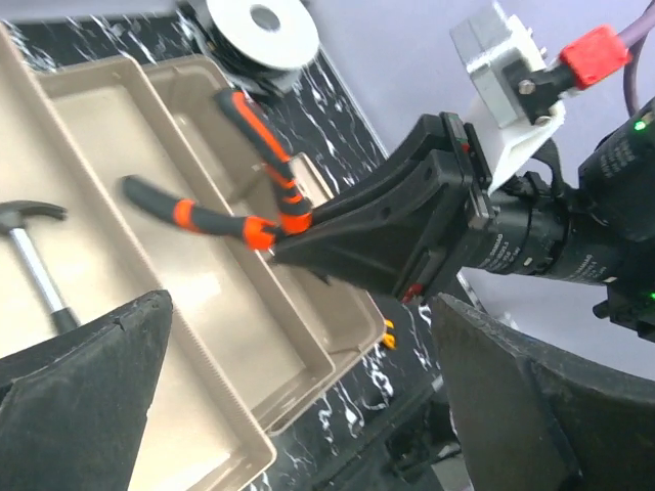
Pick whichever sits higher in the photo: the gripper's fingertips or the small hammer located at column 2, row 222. the small hammer located at column 2, row 222
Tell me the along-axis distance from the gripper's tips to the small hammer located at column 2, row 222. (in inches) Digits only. 4.8
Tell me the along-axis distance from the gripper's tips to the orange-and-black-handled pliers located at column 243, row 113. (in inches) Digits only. 3.9
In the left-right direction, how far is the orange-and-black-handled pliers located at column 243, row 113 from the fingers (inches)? left 1.1
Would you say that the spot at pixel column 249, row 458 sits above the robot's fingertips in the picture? no
